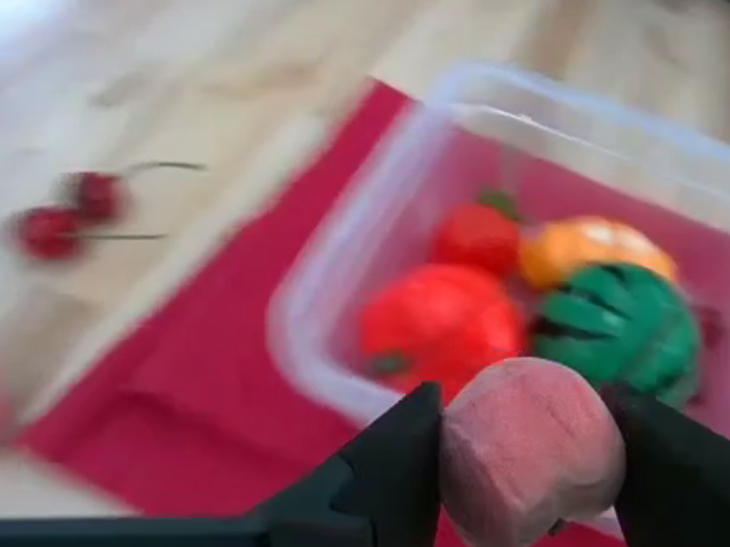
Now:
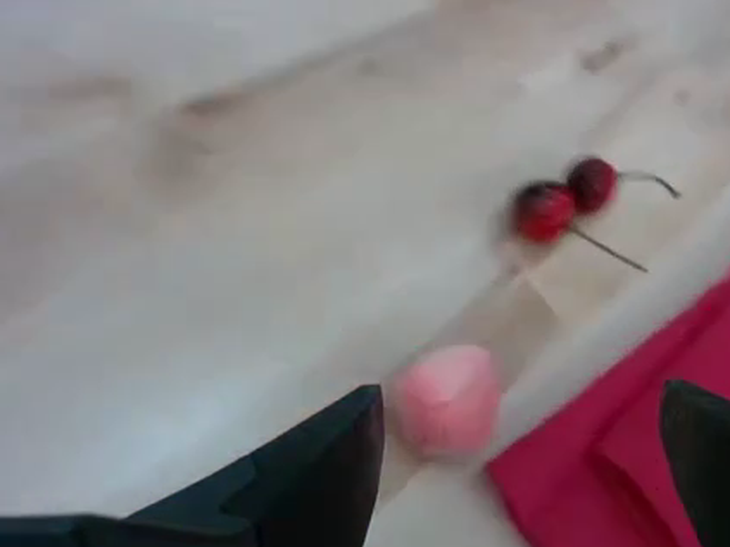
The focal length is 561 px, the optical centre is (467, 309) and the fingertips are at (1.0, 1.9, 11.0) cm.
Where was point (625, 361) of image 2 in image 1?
[160, 312]
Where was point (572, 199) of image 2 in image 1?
[74, 213]
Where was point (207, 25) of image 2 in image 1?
out of view
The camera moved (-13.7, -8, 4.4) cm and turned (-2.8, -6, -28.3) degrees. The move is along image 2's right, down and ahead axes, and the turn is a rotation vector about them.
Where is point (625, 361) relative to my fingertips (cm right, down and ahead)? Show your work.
In image 1: (160, 312)
Lens distortion: small
Corrected for the turn = (160, 312) rotated by (2.8, 6, 28.3) degrees = (268, 160)
Parallax in x = 268 − 625 = -357 px
Pixels from centre = 268 − 467 = -199 px
Depth = (focal length × move right − pixels from centre × move ahead) / parallax = (561 × (-13.7) − (-199) × 4.4) / (-357) = (-7685.7 − (-875.6)) / (-357) = -6810.1 / (-357) = 19.1 cm
Right of the camera = (x − centre x) × depth / focal length = (625 − 467) × 19.1 / 561 = 5.4 cm
Down from the camera = (y − centre y) × depth / focal length = (361 − 309) × 19.1 / 561 = 1.8 cm
Offset = (right, down, depth) − fingertips = (5.4, 1.8, 19.1) − (1.0, 1.9, 11.0) = (4.4, -0.1, 8.1) cm
Between the fingers? no
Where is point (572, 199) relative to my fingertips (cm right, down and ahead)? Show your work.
In image 1: (74, 213)
Lens distortion: small
Corrected for the turn = (74, 213) rotated by (2.8, 6, 28.3) degrees = (241, 37)
Parallax in x = 241 − 572 = -331 px
Pixels from centre = 241 − 467 = -226 px
Depth = (focal length × move right − pixels from centre × move ahead) / parallax = (561 × (-13.7) − (-226) × 4.4) / (-331) = (-7685.7 − (-994.4)) / (-331) = -6691.3 / (-331) = 20.2 cm
Right of the camera = (x − centre x) × depth / focal length = (572 − 467) × 20.2 / 561 = 3.8 cm
Down from the camera = (y − centre y) × depth / focal length = (199 − 309) × 20.2 / 561 = -4.0 cm
Offset = (right, down, depth) − fingertips = (3.8, -4.0, 20.2) − (1.0, 1.9, 11.0) = (2.8, -5.9, 9.2) cm
Between the fingers? no
